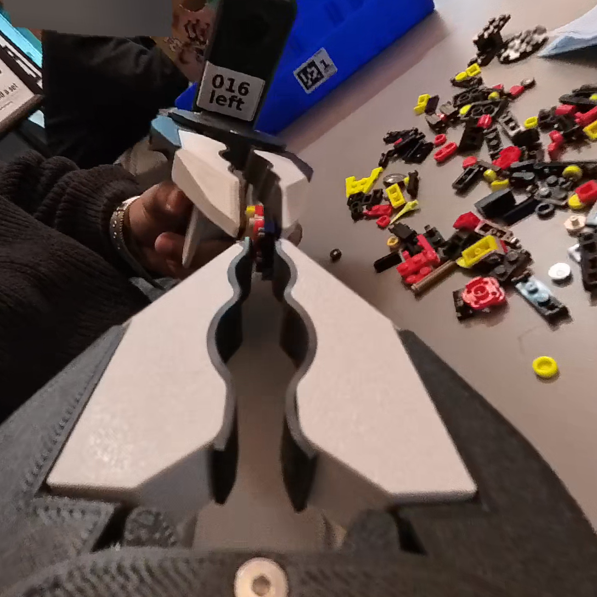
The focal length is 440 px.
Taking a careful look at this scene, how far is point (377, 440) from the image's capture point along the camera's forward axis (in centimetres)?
7.3

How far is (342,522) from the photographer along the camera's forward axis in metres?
0.075

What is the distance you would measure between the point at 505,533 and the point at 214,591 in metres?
0.039

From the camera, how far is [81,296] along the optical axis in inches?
11.72

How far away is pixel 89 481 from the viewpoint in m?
0.063

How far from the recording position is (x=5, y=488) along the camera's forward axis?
0.061 m

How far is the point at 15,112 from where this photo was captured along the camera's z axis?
79.6cm

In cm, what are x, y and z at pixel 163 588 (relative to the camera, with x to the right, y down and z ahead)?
(-1.6, 3.2, 5.0)

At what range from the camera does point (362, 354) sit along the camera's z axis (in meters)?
0.089

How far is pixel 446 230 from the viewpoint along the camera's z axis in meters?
0.259

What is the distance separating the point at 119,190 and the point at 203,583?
0.342m

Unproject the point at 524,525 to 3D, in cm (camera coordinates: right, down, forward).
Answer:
(3.0, 3.0, 6.4)

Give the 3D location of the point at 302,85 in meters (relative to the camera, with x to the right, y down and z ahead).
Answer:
(0.000, -0.234, 0.478)

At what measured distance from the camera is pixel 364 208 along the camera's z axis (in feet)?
1.034
